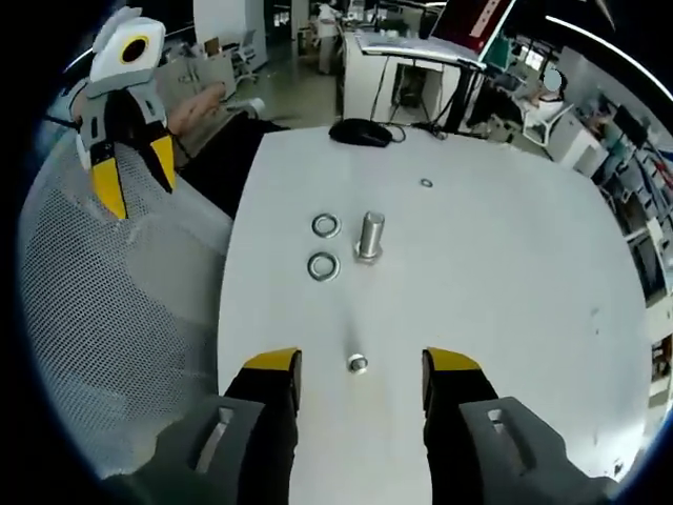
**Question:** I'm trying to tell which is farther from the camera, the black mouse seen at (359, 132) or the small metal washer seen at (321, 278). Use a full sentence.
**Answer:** For the black mouse seen at (359, 132) versus the small metal washer seen at (321, 278), the deeper object is the black mouse.

